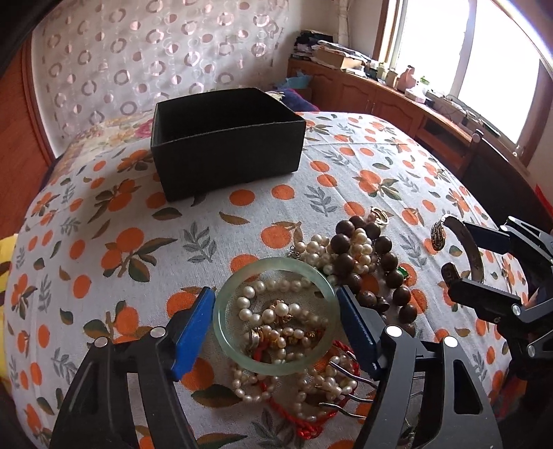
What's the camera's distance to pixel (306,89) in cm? 155.7
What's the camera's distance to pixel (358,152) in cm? 25.2
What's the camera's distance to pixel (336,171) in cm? 21.7
